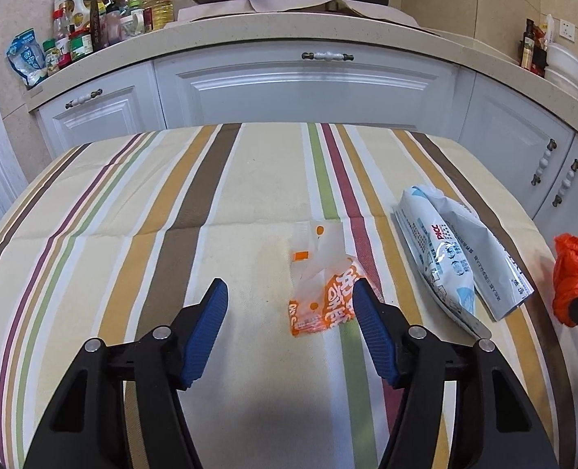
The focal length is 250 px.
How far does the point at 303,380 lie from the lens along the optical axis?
0.11 m

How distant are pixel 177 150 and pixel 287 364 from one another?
279 millimetres

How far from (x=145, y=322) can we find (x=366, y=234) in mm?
166

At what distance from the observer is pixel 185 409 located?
0.10 metres

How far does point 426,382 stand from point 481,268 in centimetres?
13.9

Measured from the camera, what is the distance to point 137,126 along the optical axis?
1.560 ft

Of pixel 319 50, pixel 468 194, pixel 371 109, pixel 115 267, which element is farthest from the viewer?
pixel 371 109

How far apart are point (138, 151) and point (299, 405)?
35.2cm

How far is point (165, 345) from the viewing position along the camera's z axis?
6.7 cm

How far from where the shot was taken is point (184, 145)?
29.5cm

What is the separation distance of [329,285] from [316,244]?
0.03 metres

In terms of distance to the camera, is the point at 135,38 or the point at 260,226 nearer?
the point at 260,226

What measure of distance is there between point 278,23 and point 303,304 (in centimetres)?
51.3

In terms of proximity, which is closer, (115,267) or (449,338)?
(449,338)

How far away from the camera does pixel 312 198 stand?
214mm

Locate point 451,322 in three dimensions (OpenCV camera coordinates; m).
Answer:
(0.103, 0.058, 0.129)

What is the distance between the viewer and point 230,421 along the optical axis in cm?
9.8

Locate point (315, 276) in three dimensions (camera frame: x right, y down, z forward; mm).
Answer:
(14, 22, 129)

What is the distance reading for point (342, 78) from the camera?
1.604 ft

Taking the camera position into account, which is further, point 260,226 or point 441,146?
point 441,146

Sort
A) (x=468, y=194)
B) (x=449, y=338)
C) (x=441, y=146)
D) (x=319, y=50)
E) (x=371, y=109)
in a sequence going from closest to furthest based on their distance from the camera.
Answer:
(x=449, y=338)
(x=468, y=194)
(x=441, y=146)
(x=319, y=50)
(x=371, y=109)

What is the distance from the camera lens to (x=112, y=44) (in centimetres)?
37.2

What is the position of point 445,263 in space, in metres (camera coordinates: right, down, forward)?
(0.096, 0.019, 0.132)
